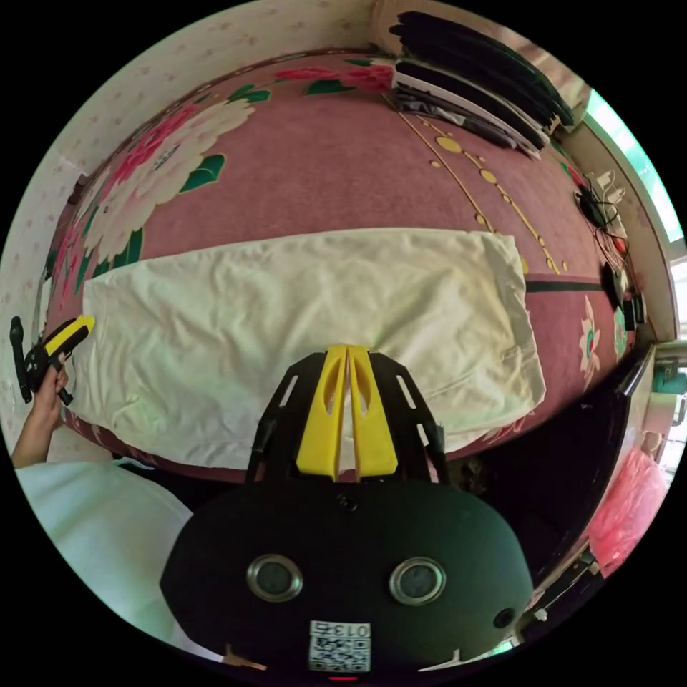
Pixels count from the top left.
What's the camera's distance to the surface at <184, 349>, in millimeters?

248

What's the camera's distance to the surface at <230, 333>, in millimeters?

249

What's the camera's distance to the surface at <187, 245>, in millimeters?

266

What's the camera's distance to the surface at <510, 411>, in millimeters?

235

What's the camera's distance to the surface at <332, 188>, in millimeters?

269

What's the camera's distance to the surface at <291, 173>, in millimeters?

272

